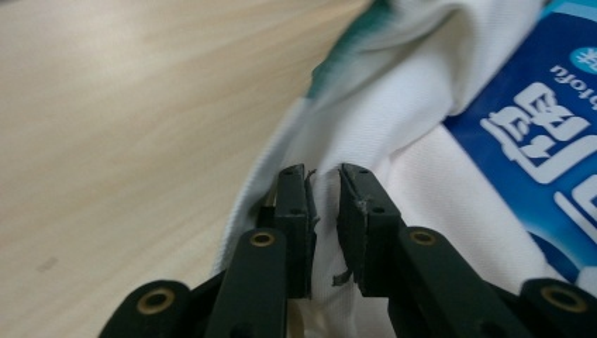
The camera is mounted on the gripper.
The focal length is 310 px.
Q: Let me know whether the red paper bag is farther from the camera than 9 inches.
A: I'd need a view that shows the red paper bag, and this one doesn't.
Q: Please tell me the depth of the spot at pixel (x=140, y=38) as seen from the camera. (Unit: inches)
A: Roughly 8.8 inches.
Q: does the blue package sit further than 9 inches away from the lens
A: no
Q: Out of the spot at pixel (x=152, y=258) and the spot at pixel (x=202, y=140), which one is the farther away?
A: I think the spot at pixel (x=202, y=140).
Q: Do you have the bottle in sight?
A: no
